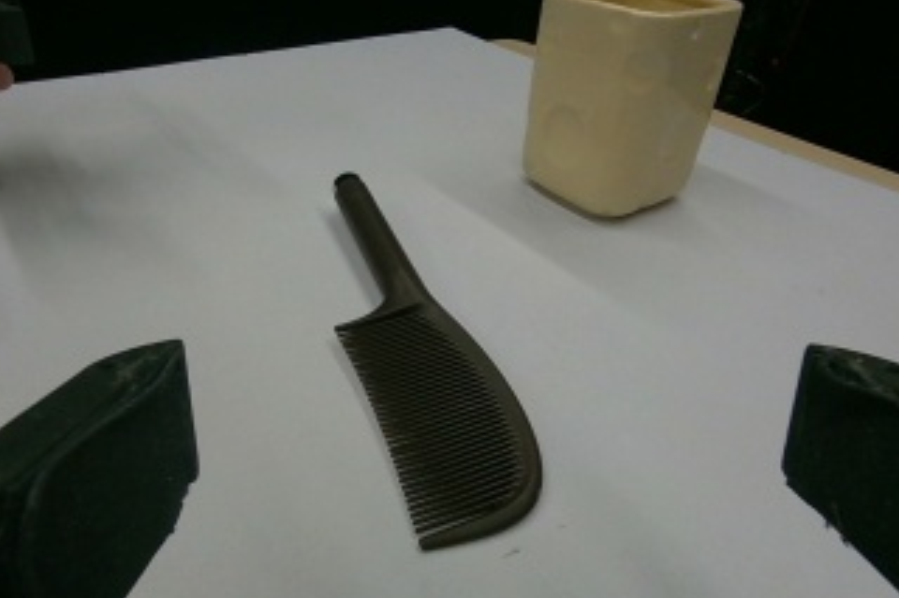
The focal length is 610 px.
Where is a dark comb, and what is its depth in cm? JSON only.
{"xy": [456, 430], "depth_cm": 21.0}
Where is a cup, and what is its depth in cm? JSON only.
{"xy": [633, 43], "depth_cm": 28.3}
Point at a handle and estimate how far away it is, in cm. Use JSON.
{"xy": [394, 276], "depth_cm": 27.2}
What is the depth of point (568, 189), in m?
0.346
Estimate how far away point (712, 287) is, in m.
0.300
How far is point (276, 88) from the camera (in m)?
0.505
